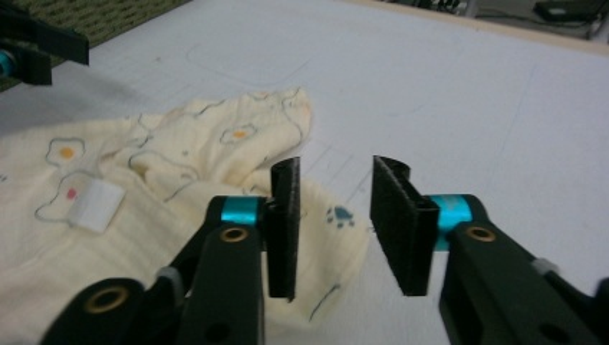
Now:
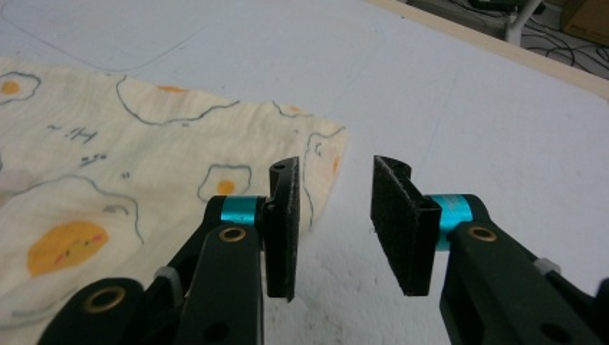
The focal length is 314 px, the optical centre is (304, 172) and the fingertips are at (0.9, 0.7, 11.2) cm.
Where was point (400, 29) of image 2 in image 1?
[475, 39]
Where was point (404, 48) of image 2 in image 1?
[480, 53]
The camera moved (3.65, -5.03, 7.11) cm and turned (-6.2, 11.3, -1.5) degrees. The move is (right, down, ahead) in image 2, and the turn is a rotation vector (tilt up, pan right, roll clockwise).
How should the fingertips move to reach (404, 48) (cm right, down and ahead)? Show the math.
Same point in image 1: (480, 53)
Lens distortion: small
With the camera's turn undone = (480, 53) rotated by (6.2, -11.3, 1.5) degrees = (415, 28)
Shift in y = 28 - 48 = -20 px
Pixels from centre = 28 - 172 = -144 px
Depth = (focal length · move down - pixels from centre · move ahead) / shift = (314 · (-5.03) - (-144) · 7.11) / (-20) = (-1579.42 - (-1023.84)) / (-20) = -555.58 / (-20) = 27.8 cm
Right of the camera = (x - centre x) · depth / focal length = (404 - 304) · 27.8 / 314 = 8.9 cm
Down from the camera = (y - centre y) · depth / focal length = (48 - 172) · 27.8 / 314 = -11.0 cm
From the fingertips = (right, down, depth) - fingertips = (8.9, -11.0, 27.8) - (0.9, 0.7, 11.2) = (8.0, -11.7, 16.6) cm
Between the fingers? no
